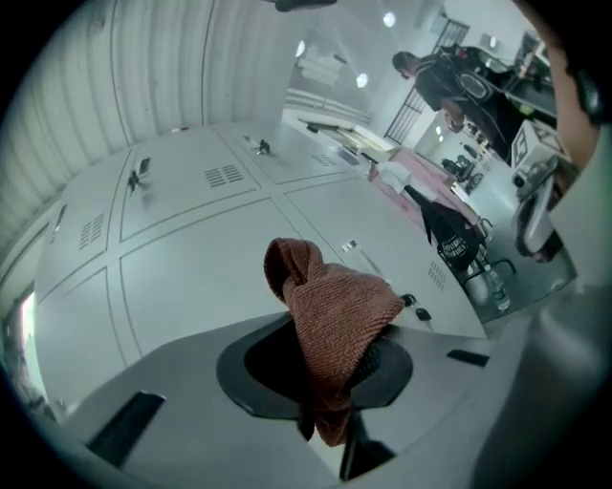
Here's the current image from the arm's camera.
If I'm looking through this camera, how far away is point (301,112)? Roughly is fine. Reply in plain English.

From the lens, point (301,112) is about 305cm away.

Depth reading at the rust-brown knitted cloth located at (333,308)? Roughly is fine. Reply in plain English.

The camera is separated from the rust-brown knitted cloth located at (333,308) by 7cm.

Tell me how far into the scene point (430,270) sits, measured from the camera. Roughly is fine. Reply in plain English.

Looking through the camera, point (430,270) is about 32cm away.

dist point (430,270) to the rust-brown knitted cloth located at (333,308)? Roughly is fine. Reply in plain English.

The direct distance between point (430,270) and the rust-brown knitted cloth located at (333,308) works out to 42cm.

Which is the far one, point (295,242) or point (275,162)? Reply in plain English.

Comparing point (295,242) with point (275,162), the object at greater depth is point (275,162).

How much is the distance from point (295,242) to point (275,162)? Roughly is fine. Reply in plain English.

Between point (295,242) and point (275,162), the distance is 40cm.

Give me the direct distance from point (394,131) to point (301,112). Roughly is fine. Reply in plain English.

Going straight from point (394,131) to point (301,112) covers 325cm.

